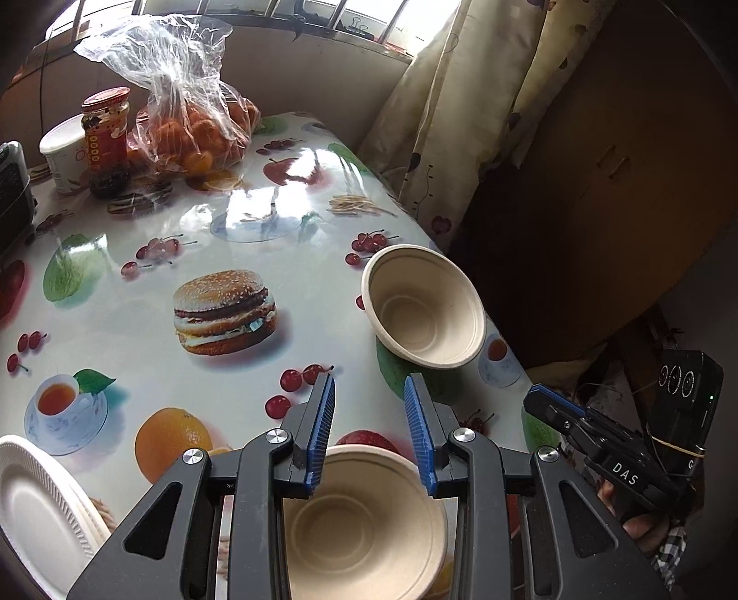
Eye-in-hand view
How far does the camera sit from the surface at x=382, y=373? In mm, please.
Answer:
approximately 255 mm
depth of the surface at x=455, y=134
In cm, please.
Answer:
approximately 44.1 cm
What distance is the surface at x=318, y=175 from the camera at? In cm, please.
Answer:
approximately 38.2 cm
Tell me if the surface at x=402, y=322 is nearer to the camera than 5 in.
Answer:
no
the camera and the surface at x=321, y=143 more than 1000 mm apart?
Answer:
no
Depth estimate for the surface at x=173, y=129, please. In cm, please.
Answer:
approximately 23.8 cm
